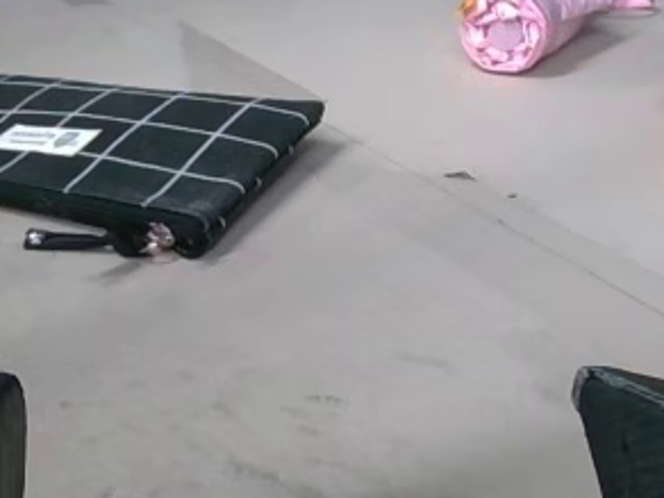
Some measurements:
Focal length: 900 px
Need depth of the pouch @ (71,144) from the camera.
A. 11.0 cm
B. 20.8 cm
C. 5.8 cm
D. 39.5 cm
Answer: D.
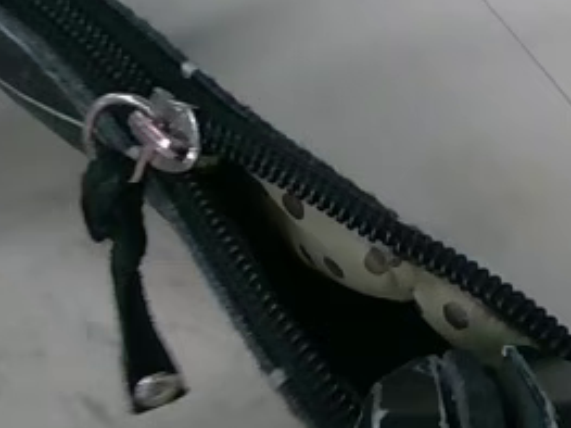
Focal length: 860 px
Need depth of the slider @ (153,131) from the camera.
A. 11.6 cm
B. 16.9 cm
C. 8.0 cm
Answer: A.
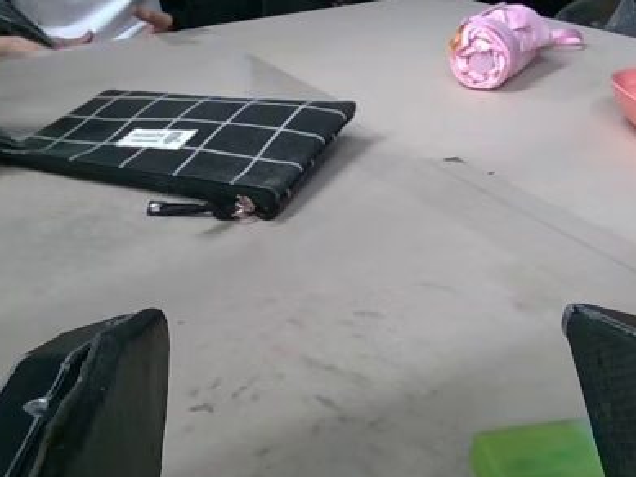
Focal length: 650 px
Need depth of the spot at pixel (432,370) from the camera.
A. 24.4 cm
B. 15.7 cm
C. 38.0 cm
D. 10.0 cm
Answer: A.
